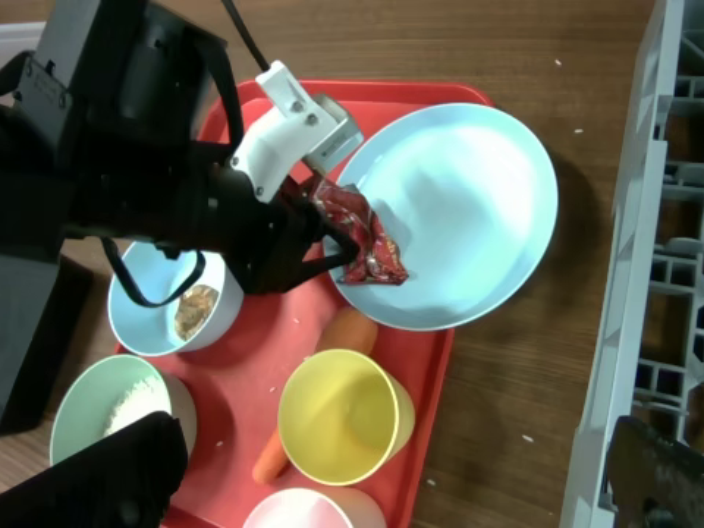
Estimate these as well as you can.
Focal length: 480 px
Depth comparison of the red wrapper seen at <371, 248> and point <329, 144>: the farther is the red wrapper seen at <371, 248>.
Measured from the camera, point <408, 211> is 0.382 m away.
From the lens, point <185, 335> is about 0.404 m away.
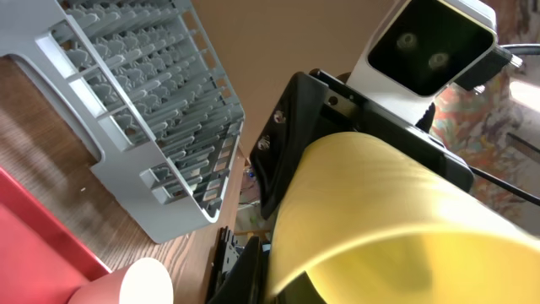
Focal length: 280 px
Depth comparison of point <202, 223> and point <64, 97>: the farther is point <202, 223>.
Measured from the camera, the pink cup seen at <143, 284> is 0.274 m away.
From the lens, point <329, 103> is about 0.160 m away.
